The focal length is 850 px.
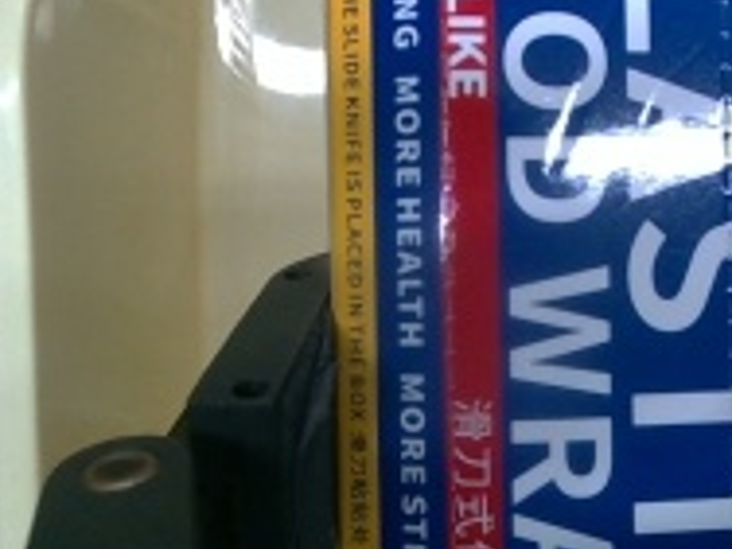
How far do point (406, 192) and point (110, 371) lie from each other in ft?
0.579

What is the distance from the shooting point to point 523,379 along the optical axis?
8.3cm

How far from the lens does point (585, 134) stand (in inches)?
3.26

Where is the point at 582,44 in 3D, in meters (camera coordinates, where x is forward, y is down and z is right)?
(0.083, -0.023, 0.022)

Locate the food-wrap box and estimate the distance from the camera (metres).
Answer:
[597,262], 0.083 metres

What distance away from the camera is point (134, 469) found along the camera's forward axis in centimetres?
6.9

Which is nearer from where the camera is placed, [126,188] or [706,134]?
[706,134]

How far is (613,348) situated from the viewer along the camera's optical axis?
3.25 inches

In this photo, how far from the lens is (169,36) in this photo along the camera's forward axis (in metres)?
0.303

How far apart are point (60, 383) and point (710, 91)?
0.169 metres

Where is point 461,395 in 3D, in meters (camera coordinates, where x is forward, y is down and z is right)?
(0.084, 0.012, 0.010)

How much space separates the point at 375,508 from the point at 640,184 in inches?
1.64

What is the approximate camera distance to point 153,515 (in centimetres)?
6.4

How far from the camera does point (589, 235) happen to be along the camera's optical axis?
8.3 cm

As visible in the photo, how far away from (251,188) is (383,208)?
262 millimetres

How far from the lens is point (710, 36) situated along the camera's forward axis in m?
0.082

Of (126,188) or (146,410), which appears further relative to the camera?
(146,410)

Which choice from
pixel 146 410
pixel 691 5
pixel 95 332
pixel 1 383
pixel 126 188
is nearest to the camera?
pixel 691 5
